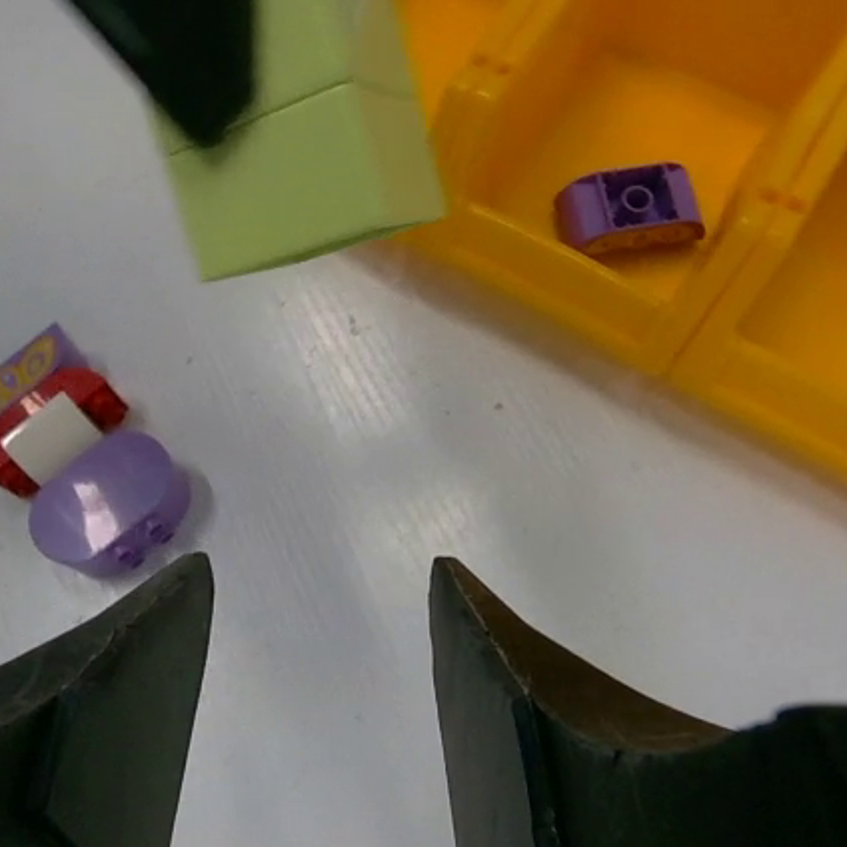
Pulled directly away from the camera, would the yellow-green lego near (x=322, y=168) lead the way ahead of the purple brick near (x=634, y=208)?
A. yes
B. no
B. no
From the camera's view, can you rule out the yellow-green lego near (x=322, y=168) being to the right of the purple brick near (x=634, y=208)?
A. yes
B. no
A. yes
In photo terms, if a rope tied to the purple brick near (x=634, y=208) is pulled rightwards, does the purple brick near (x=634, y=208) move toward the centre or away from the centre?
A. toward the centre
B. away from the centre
B. away from the centre
